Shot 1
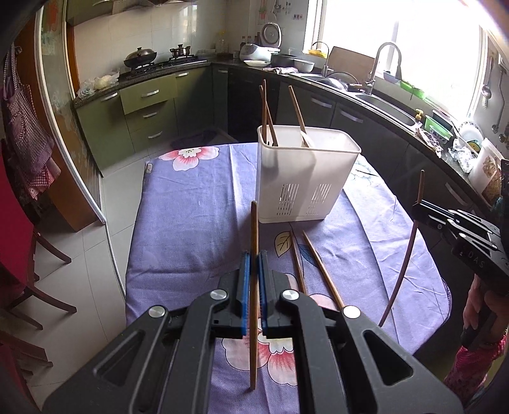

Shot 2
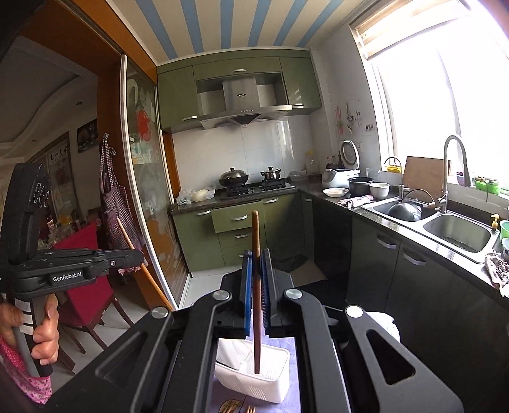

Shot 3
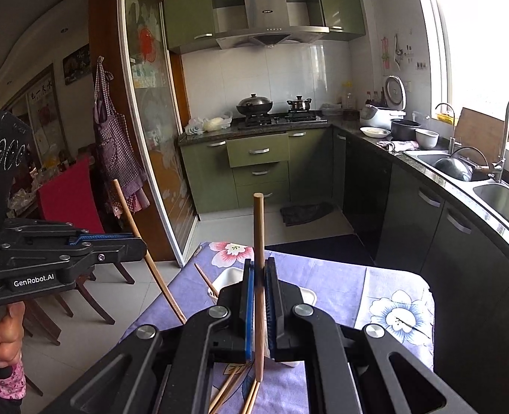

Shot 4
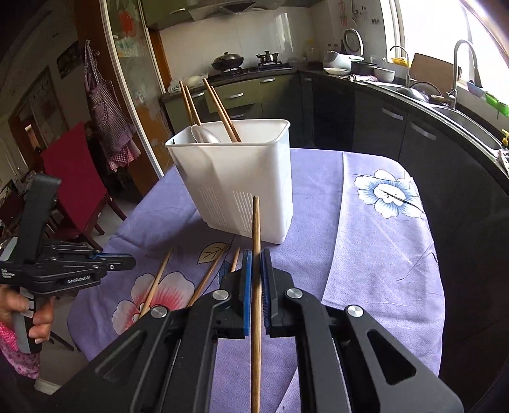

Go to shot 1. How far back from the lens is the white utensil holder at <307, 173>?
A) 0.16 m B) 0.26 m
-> B)
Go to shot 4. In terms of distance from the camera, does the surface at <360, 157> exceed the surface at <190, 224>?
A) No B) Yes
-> B)
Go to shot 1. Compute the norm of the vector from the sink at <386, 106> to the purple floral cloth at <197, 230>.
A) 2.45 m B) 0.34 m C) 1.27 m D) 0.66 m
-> C)
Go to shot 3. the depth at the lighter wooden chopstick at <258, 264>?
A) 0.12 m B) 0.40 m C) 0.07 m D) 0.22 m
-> A)
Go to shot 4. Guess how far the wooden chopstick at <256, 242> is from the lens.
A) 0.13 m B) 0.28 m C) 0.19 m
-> A)
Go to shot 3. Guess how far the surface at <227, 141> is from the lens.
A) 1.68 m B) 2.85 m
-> A)
